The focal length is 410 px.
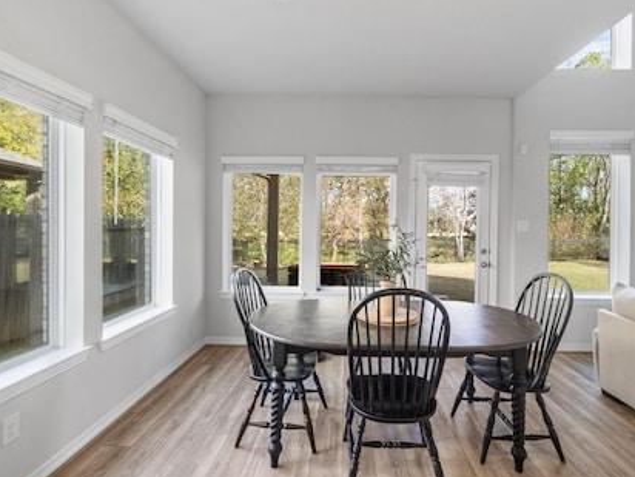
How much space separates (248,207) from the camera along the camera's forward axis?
4628 millimetres

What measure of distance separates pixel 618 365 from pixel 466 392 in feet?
3.69

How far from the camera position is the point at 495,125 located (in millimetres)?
4289

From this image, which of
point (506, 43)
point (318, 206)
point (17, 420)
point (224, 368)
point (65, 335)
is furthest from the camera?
point (318, 206)

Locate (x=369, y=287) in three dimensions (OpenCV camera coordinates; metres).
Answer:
(0.51, 0.47, 3.98)

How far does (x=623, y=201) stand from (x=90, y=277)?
5017mm

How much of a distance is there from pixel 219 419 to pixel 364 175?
9.07 ft

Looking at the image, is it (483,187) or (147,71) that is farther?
(483,187)

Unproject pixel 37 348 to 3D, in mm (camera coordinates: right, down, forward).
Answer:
(-1535, 596, 2376)

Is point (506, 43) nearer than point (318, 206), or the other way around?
point (506, 43)

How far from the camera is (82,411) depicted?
2478mm

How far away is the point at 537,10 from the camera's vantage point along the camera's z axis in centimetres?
244

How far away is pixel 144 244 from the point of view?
350 centimetres

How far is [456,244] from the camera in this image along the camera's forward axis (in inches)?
176

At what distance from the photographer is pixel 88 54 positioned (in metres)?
2.44

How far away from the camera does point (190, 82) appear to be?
4.03 meters

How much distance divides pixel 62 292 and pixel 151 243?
1.19 metres

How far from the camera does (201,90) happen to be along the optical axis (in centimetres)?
431

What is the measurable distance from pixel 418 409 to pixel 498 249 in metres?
2.91

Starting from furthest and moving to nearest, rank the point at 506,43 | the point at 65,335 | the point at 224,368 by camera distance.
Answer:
1. the point at 224,368
2. the point at 506,43
3. the point at 65,335

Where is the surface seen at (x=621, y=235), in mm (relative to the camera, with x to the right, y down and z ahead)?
(3318, -40, 4263)

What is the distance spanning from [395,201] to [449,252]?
0.83 metres

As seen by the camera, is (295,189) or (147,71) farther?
(295,189)
